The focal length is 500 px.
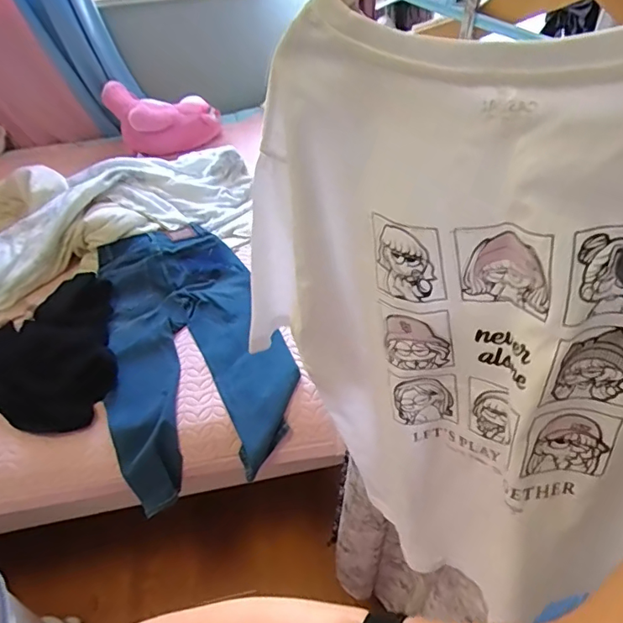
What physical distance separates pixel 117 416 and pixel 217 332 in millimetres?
301

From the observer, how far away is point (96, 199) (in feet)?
4.491

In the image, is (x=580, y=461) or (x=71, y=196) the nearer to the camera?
(x=580, y=461)

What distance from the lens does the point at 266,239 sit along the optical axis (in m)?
0.441

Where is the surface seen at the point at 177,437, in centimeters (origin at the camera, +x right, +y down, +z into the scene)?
(-28.3, 26.6, 105.0)

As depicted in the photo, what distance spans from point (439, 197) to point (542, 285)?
80 millimetres

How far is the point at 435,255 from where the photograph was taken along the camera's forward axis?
1.051 ft

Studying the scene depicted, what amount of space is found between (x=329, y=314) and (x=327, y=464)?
2.721ft

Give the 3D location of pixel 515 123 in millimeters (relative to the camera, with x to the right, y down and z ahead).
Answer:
(100, -93, 244)

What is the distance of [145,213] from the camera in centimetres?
139.7

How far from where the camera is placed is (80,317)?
1.303 metres

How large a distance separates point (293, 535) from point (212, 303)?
597 mm

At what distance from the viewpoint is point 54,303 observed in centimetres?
133.9

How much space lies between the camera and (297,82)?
0.321 meters

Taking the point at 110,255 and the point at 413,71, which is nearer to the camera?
the point at 413,71

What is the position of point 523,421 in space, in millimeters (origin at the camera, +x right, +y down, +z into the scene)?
(147, 76, 344)

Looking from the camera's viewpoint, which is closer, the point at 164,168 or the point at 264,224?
the point at 264,224

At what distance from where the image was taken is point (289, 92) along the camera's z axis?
1.093 ft

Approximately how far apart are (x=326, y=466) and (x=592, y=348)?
95.0 centimetres

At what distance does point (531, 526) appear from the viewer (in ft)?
1.270

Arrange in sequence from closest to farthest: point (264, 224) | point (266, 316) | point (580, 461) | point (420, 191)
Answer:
point (420, 191) < point (580, 461) < point (264, 224) < point (266, 316)

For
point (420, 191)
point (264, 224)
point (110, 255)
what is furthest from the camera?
point (110, 255)

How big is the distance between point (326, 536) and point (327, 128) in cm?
106.9
